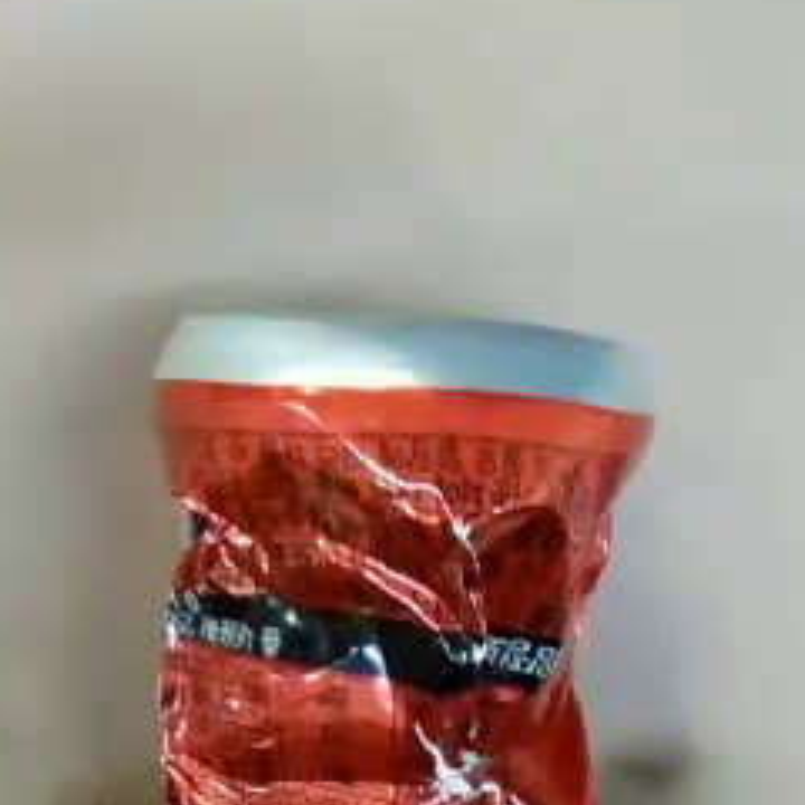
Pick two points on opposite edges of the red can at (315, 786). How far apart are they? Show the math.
True size ≈ 4.4 cm
Edges: (164, 783), (593, 792)
Apparent size = √((593 - 164)² + (792 - 783)²) = 429 px
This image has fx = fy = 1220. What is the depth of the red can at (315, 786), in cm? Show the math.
Depth = focal length · true size / apparent size = 1220 · 4.4 / 429 = 12.5 cm
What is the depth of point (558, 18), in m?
0.143
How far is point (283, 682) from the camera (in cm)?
11.6
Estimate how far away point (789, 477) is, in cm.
15.8
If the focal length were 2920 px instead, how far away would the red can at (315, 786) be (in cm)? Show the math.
Depth = focal length · true size / apparent size = 2920 · 4.4 / 429 = 29.9 cm
